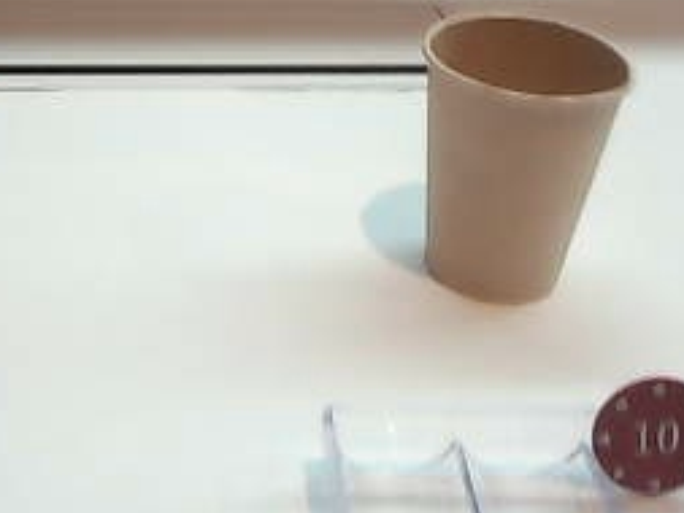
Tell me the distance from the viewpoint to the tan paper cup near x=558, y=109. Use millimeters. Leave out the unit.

421

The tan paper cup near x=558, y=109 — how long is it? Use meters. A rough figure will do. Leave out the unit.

0.11

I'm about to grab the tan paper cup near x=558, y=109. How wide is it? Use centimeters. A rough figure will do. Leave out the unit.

6

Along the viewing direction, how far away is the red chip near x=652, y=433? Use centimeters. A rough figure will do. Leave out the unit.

37

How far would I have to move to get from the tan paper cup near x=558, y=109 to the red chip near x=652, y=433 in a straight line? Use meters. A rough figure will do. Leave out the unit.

0.11

